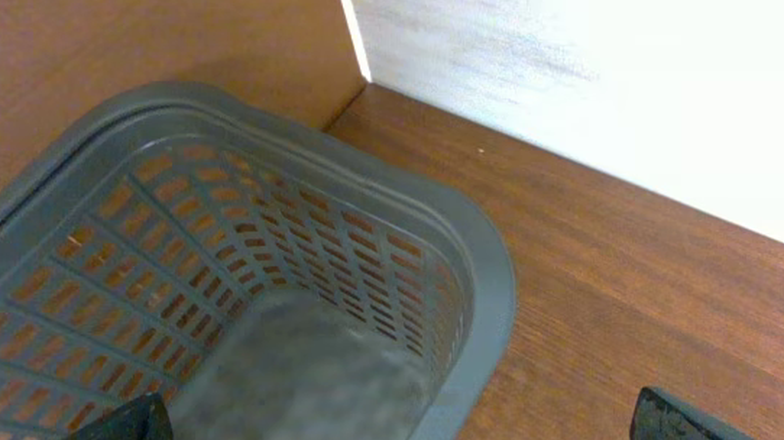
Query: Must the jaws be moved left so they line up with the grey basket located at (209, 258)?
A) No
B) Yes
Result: B
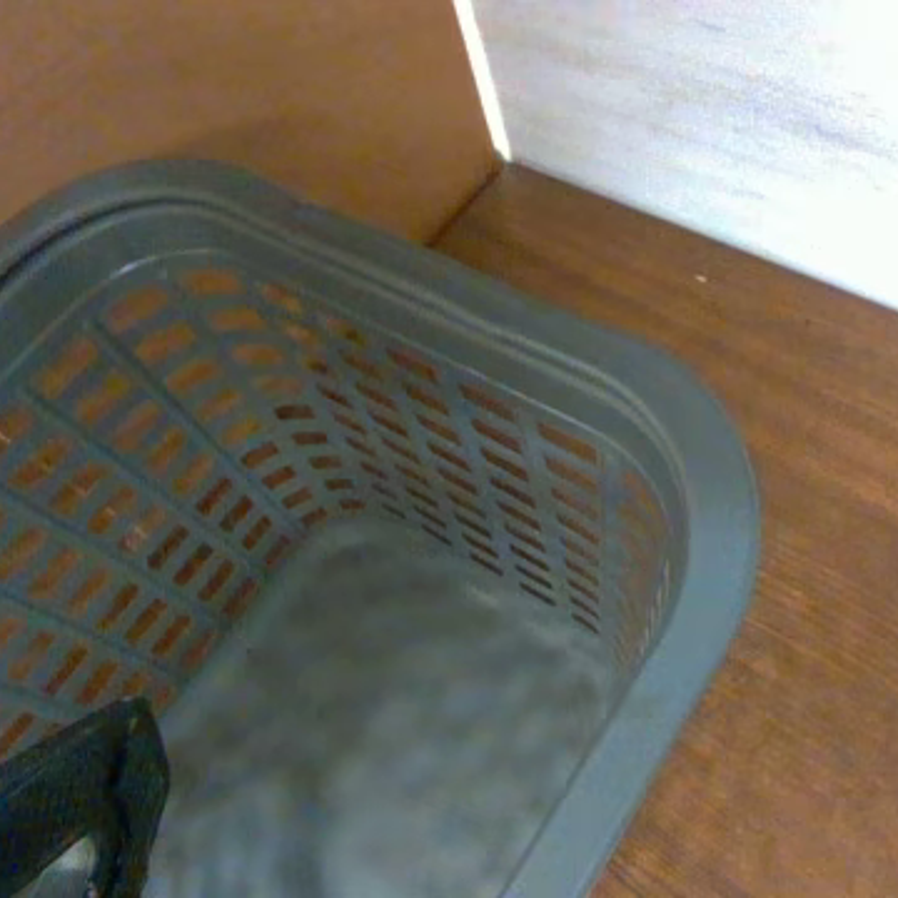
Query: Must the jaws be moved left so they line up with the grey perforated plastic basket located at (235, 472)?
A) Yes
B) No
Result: A
